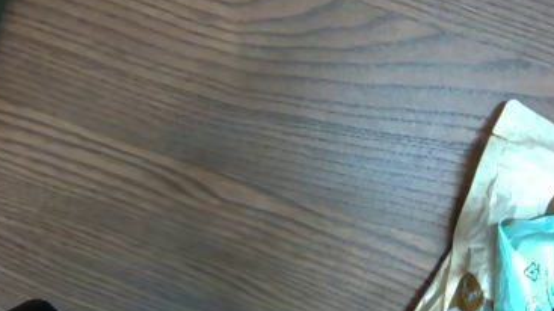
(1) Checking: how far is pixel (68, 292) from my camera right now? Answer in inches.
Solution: 11.7 inches
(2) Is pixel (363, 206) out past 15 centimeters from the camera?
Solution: Yes
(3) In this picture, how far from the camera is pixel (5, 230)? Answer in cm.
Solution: 29.9 centimeters
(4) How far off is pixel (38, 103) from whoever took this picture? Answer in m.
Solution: 0.299 meters
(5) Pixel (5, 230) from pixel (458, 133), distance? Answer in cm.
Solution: 27.6 centimeters
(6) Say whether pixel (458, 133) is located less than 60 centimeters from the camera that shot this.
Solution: Yes
